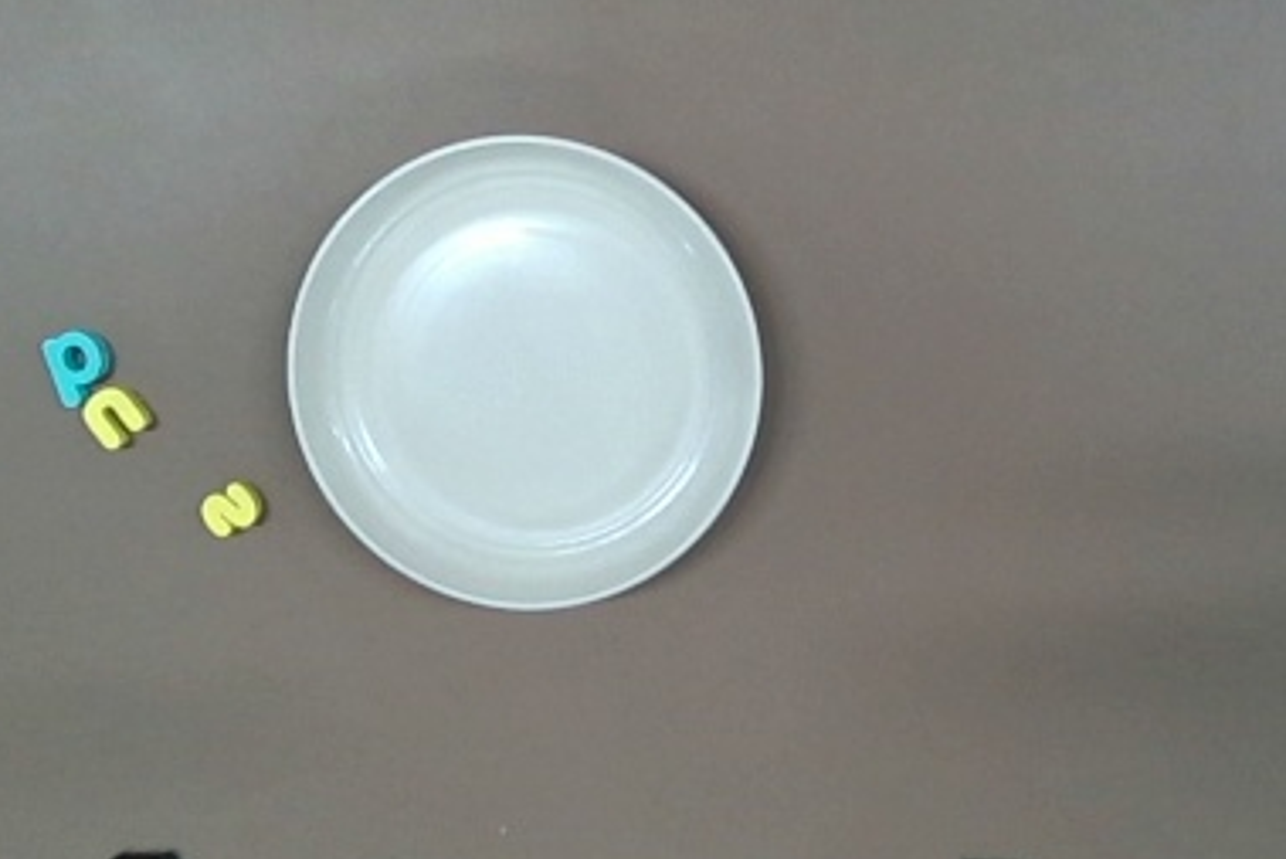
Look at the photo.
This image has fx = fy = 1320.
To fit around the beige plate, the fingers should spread 20.1 cm.
